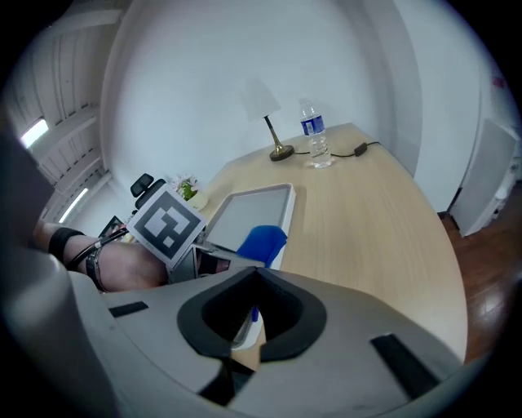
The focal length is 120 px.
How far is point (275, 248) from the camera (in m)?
0.199
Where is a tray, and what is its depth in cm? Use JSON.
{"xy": [253, 207], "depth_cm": 36.8}
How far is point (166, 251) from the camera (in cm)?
10.3
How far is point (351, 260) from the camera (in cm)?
16.5
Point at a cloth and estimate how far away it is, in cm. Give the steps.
Pixel: (263, 241)
Edge pixels: (249, 234), (278, 254)
Apparent span = √((278 - 249)² + (254 - 234)²) = 35 px
Real span ≈ 6.2 cm
Distance = focal length × real span / apparent span = 120 × 6.2 / 35 = 21.3 cm
